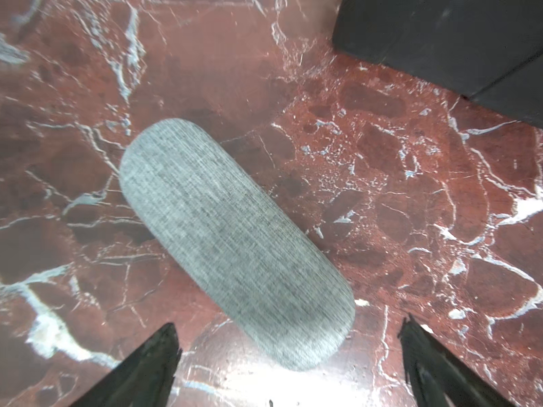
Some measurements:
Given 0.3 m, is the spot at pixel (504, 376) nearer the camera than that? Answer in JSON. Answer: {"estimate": true}
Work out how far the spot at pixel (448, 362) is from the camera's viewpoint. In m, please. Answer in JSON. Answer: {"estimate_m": 0.066}
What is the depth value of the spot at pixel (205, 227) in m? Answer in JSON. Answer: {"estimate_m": 0.125}
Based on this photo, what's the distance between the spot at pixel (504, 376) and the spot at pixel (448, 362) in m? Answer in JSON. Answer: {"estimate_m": 0.166}
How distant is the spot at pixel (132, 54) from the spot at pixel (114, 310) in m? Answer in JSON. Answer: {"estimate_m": 0.167}
